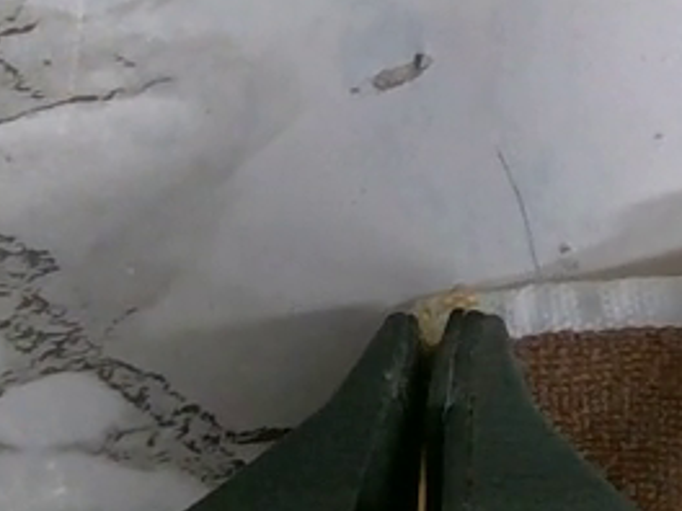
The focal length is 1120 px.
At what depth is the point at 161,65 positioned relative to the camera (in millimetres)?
143

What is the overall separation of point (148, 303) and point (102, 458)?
0.88 inches

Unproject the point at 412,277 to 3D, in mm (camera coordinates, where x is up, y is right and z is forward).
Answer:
(-3, 10, 152)

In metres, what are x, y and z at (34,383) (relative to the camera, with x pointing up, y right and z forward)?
(-0.016, -0.039, 0.152)

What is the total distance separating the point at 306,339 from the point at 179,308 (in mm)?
17

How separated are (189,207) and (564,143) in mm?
50

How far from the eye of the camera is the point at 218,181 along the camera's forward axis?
5.79 inches

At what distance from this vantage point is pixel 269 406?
15.5cm

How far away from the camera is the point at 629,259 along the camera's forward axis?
0.504ft

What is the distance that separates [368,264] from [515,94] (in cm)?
3.0

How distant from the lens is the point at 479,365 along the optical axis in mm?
120

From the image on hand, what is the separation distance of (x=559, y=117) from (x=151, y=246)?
56mm

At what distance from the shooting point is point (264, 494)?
89 millimetres

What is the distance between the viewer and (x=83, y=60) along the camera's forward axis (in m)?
0.142

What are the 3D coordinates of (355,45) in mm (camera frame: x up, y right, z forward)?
(27, 2, 144)

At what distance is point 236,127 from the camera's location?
0.477 ft

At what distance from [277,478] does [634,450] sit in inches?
3.28

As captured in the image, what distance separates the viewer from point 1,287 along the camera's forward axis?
5.86 inches
